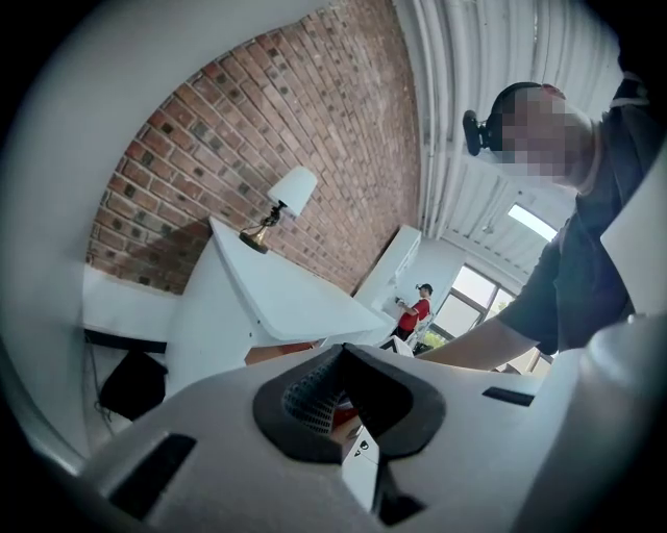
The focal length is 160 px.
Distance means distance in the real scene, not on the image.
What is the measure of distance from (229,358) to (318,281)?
74.0cm

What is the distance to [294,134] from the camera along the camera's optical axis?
579 mm

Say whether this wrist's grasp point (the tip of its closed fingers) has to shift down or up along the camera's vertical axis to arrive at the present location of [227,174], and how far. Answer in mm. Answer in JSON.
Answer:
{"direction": "up", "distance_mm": 415}

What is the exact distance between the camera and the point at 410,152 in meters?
1.351

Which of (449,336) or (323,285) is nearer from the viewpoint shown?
(323,285)

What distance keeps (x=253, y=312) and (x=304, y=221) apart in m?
0.736

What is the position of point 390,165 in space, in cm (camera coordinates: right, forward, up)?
(45.3, 122.3, 90.8)

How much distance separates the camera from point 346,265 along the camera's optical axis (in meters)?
1.588

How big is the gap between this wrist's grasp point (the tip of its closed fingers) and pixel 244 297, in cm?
28.1

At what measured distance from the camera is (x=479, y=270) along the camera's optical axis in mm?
2735

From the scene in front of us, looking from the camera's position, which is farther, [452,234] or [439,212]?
[452,234]

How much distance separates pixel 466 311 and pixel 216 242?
3.878 meters

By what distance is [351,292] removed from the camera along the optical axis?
2039 mm

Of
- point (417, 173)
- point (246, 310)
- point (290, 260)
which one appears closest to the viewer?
point (246, 310)

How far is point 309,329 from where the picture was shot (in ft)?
0.971

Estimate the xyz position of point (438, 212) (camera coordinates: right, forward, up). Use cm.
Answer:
(167.3, 234.1, 91.8)

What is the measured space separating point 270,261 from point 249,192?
1.070 ft

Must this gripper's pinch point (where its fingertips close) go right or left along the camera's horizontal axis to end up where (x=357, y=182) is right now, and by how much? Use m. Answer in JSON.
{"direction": "right", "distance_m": 0.129}

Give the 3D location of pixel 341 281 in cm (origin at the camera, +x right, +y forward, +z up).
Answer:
(2.3, 167.4, -15.6)

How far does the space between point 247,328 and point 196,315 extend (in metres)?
0.283

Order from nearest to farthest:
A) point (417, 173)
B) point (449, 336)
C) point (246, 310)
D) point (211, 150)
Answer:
point (246, 310), point (211, 150), point (417, 173), point (449, 336)

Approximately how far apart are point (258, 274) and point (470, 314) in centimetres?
377.3

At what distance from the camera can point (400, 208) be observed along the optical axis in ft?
6.157

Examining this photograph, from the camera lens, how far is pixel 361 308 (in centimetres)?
118.0

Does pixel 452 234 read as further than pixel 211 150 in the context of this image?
Yes

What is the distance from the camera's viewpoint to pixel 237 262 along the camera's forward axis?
329 millimetres

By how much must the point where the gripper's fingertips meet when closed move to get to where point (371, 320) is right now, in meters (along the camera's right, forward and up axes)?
(0.205, 0.891, -0.298)
